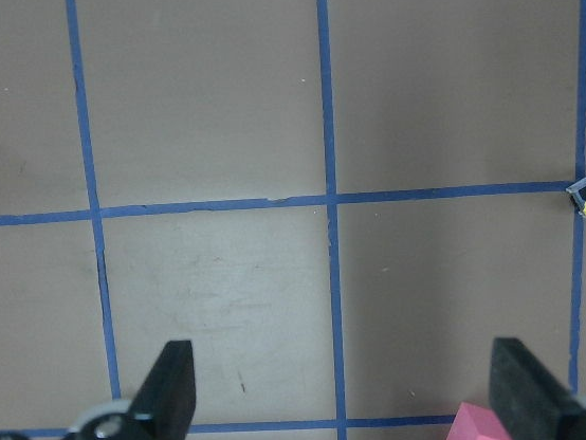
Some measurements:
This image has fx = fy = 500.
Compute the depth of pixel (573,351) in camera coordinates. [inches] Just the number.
19.2
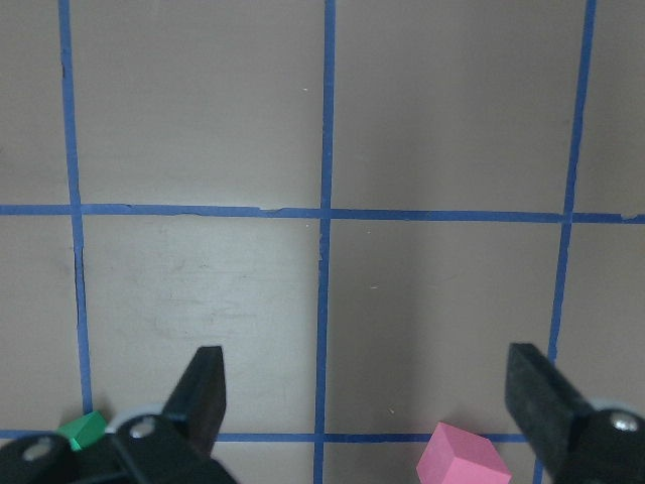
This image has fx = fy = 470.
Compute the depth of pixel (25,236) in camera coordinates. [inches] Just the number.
17.7
